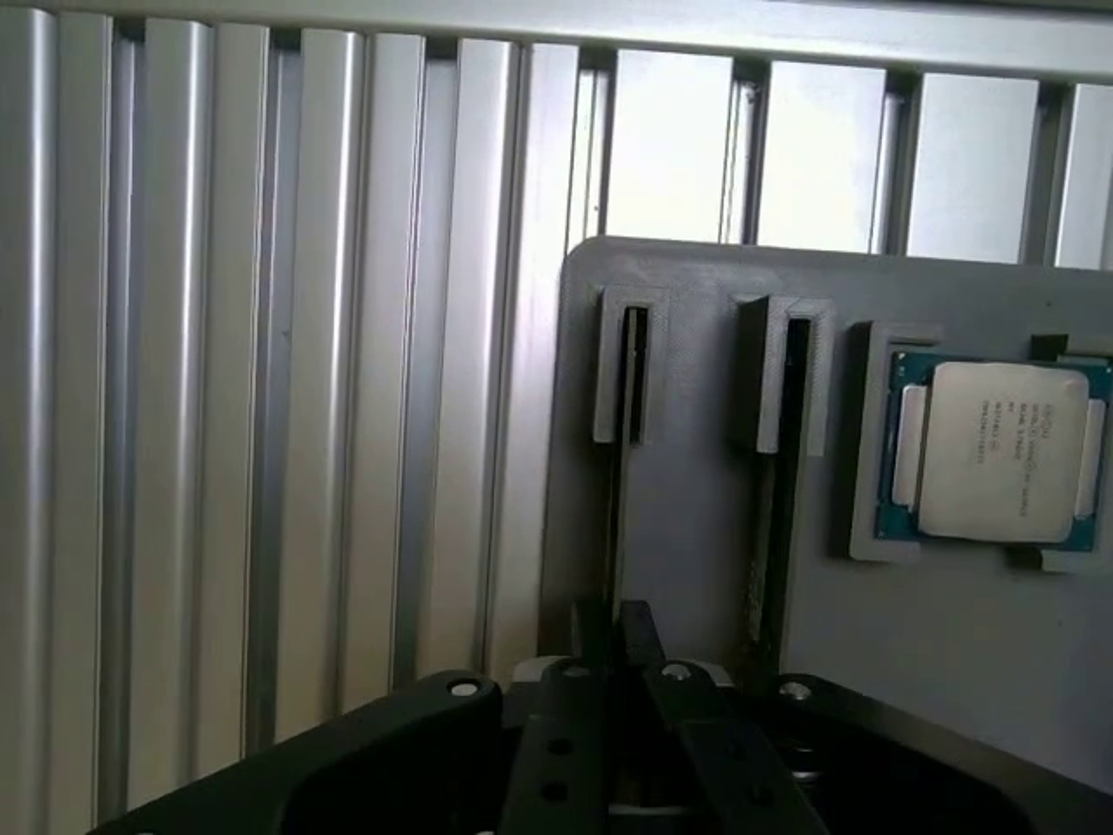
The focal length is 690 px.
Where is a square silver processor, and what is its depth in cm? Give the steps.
Location: (1006, 421)
Edges: (994, 541), (1013, 363)
Apparent span = √((1013 - 994)² + (541 - 363)²) = 179 px
True span ≈ 4.2 cm
Distance = focal length · true span / apparent span = 690 · 4.2 / 179 = 16.2 cm
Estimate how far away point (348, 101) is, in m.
0.176
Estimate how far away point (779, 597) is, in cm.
16.2
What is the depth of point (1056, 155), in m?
0.180
